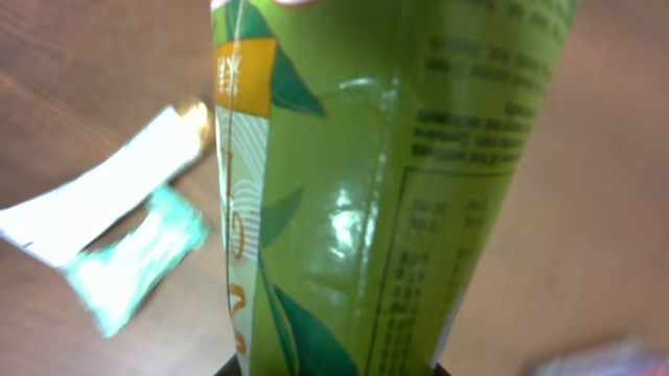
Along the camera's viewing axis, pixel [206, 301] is 13.5 in out.
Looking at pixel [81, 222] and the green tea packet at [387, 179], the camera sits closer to the green tea packet at [387, 179].
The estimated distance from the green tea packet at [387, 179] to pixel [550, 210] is 14.6 in.
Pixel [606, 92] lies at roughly 14.0 in from the camera.
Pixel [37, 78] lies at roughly 13.9 in from the camera.
